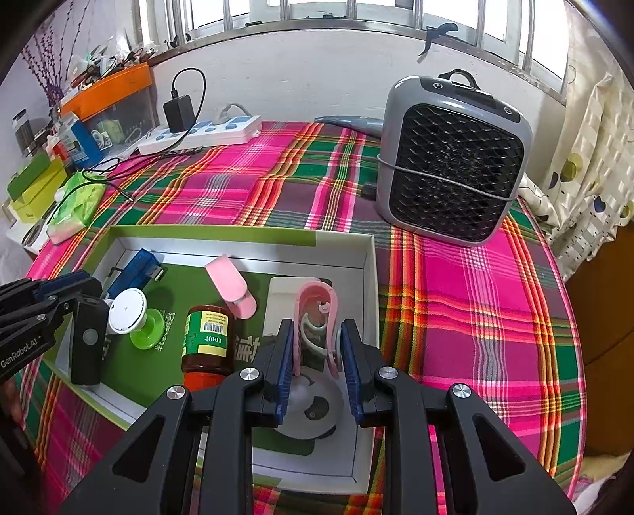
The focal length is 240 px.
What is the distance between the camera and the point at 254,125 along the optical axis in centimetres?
34.4

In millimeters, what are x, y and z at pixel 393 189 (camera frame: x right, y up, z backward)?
(59, 58, -172)

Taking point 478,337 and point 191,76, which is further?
point 191,76

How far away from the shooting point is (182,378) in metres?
0.127

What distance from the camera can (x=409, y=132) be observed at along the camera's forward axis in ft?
0.451

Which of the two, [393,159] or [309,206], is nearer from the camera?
[393,159]

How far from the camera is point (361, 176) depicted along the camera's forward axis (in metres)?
0.264

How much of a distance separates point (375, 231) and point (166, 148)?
0.395m

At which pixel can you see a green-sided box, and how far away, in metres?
[237, 234], 0.165 metres

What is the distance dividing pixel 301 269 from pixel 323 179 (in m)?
0.125

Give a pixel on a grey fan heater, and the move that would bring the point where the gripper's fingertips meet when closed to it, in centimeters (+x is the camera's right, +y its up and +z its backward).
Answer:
[452,158], offset (9.3, 11.0, -0.7)

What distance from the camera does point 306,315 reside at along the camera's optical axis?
12.8 centimetres

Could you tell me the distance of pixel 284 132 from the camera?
1.178 feet

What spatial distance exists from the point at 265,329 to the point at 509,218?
0.301 m

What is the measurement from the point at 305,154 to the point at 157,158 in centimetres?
28.0

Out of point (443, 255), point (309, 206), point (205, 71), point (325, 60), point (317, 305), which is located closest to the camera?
point (317, 305)

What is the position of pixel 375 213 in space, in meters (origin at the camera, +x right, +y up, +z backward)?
(0.055, 0.048, -0.215)

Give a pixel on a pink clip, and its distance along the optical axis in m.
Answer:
(317,312), 0.129 m

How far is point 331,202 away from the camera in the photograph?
0.745ft

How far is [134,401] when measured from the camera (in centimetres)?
11.1
